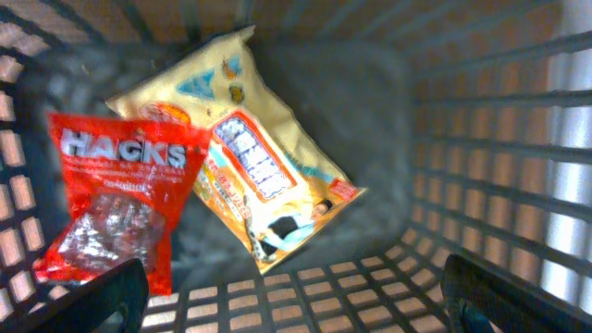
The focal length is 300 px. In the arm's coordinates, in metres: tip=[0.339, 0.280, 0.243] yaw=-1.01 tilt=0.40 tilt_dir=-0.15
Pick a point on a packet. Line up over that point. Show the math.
Packet: at (272, 186)
Spot straight below the gripper: (242, 173)
Error right in the image ≈ 0.026 m
Error up in the image ≈ -0.012 m
Image right, in the arm's axes = (cos(yaw), sin(yaw)) = (cos(-1.01), sin(-1.01)) = (0.532, -0.847)
Image up, in the arm's axes = (-sin(yaw), cos(yaw)) = (0.847, 0.532)
Move = error right * image right + error up * image up = 0.026 * (0.532, -0.847) + (-0.012) * (0.847, 0.532) = (0.004, -0.028) m
Target = tip + move = (0.339, 0.280) + (0.004, -0.028) = (0.343, 0.252) m
Length of the move = sqrt(0.004^2 + (-0.028)^2) = 0.028 m
Lined up before the move (within 0.02 m)? 0.028 >= 0.02, so no
